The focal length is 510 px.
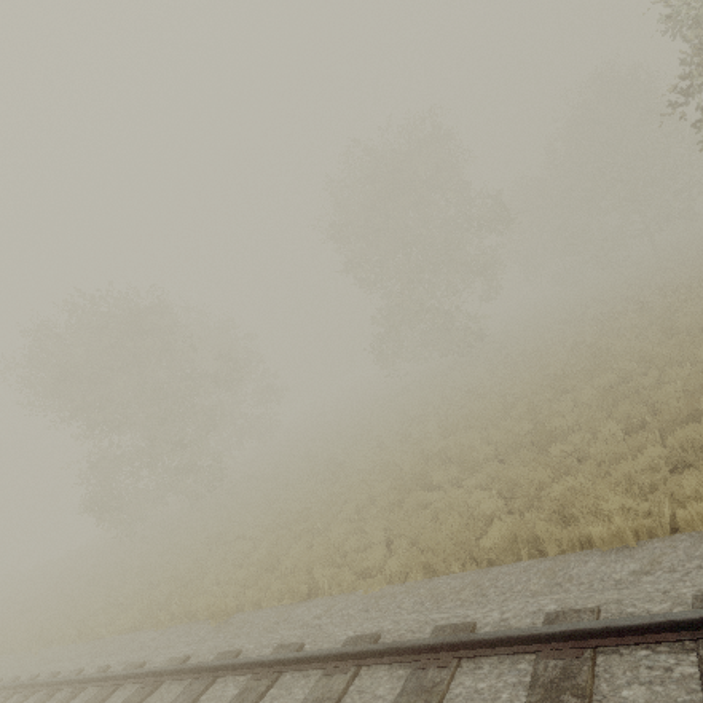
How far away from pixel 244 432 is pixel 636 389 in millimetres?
28121

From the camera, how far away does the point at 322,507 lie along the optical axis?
15.3 meters

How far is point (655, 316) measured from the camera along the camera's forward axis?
17523 mm

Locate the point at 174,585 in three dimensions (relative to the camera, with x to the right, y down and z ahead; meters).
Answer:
(-4.87, 6.58, 14.26)

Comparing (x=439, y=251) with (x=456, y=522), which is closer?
(x=456, y=522)

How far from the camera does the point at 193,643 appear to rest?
9.50 meters

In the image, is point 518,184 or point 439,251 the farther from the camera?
point 518,184

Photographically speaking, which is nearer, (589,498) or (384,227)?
(589,498)

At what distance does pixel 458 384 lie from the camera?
2453cm

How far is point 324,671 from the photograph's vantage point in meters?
5.98

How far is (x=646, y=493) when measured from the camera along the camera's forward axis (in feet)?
23.9

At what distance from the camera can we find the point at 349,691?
547 cm

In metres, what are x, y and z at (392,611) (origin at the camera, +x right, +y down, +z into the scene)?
(0.60, 3.69, 6.95)

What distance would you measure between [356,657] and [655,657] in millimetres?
3334

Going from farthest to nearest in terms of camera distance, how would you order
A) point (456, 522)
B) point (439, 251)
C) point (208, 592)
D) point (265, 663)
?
point (439, 251) → point (208, 592) → point (456, 522) → point (265, 663)

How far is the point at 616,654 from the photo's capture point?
4063mm

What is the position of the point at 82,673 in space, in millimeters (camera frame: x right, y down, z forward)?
(-5473, 6637, 10532)

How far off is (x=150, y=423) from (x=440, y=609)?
70.1ft

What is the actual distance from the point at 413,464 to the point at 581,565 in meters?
7.77

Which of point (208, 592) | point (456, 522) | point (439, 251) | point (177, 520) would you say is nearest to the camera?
point (456, 522)
